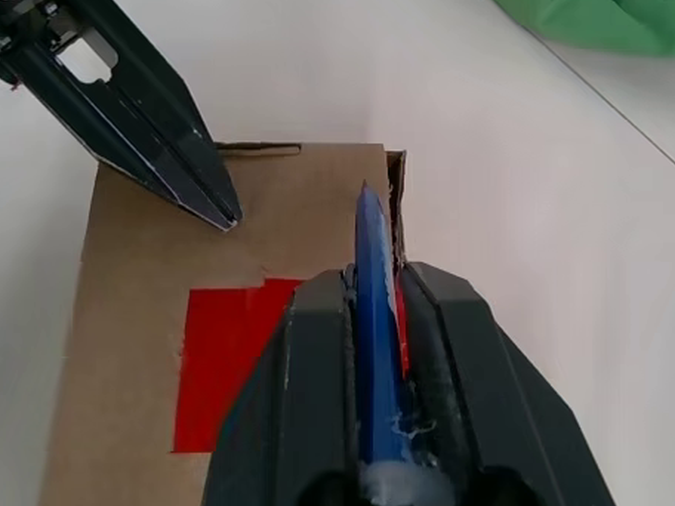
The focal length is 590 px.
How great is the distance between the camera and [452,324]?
72 millimetres

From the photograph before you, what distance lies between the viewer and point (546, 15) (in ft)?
0.928

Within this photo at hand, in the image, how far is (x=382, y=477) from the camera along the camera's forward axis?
6.1 cm

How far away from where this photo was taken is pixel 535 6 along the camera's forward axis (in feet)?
0.933

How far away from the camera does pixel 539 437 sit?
6.1 centimetres

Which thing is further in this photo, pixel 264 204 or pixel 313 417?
pixel 264 204

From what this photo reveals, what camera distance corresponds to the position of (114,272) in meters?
0.161

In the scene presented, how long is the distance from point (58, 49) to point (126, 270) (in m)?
0.068

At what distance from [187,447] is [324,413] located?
3.67 inches

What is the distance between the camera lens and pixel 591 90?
0.947 feet

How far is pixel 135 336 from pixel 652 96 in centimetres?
27.2

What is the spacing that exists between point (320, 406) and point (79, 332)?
11.2 centimetres

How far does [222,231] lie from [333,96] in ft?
0.435

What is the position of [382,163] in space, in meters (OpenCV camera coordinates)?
(0.014, -0.028, 0.181)

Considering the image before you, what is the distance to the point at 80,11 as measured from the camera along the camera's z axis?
6.10 inches

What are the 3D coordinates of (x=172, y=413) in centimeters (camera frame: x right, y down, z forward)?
(-4.1, 4.0, 14.6)

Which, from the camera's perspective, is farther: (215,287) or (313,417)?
(215,287)

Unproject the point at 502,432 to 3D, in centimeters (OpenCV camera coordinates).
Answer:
(1.7, 1.9, 6.0)

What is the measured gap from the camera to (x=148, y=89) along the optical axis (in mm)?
161

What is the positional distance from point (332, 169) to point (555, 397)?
123mm
